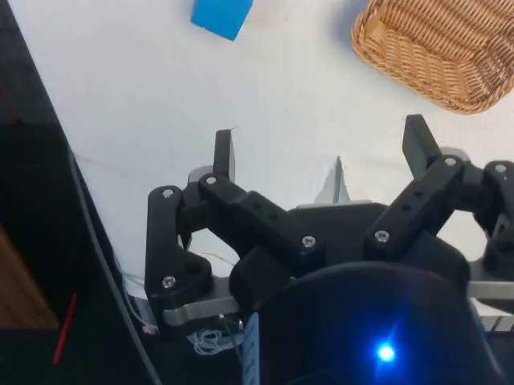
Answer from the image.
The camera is 52.8 centimeters above the table.
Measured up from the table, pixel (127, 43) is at 0.0 centimeters.
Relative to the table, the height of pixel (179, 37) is 0.0 centimeters.
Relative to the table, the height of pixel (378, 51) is 5.6 centimeters.
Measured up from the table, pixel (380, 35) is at 3.3 centimeters.
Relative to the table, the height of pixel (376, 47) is 5.3 centimeters.
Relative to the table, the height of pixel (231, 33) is 5.1 centimeters.
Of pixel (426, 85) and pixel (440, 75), pixel (426, 85) is higher.
